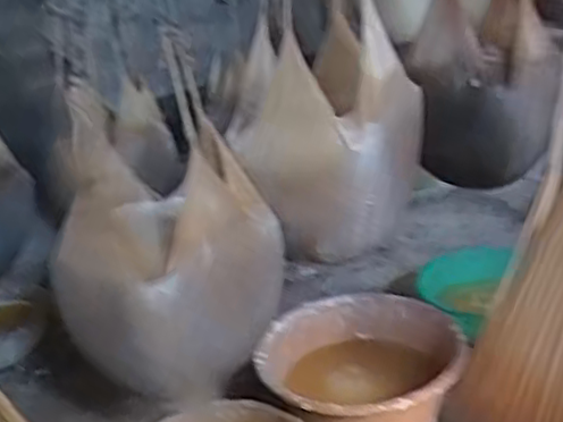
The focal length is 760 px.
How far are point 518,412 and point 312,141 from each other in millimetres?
929

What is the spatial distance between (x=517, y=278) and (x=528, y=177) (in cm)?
145.6

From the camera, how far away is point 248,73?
4.947 feet

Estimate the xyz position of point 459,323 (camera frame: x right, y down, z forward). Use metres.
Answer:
(0.406, 0.258, 1.761)

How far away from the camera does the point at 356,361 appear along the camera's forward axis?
166.8 cm

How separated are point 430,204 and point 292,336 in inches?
17.94

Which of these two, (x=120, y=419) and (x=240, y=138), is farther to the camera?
(x=120, y=419)

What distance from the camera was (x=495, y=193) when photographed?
1.954 m

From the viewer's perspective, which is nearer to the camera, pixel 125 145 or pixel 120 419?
pixel 120 419

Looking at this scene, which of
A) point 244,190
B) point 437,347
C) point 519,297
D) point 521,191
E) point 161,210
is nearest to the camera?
point 519,297

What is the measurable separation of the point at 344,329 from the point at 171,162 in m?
0.796

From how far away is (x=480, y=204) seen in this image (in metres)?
1.934

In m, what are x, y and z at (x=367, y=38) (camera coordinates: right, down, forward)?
(0.160, -0.324, 1.436)

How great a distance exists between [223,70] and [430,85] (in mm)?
969

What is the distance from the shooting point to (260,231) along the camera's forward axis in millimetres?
1285

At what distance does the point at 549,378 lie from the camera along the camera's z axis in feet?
1.876

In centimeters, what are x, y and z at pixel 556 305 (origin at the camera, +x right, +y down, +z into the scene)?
(19.6, 6.8, 55.1)

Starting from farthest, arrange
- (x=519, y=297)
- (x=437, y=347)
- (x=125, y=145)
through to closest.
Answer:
(x=125, y=145) → (x=437, y=347) → (x=519, y=297)

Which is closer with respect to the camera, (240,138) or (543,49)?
(240,138)

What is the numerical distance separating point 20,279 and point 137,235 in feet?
3.185

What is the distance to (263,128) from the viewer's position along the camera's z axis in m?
1.482

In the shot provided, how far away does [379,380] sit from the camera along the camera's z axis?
1.670 m

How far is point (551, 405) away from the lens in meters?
0.578
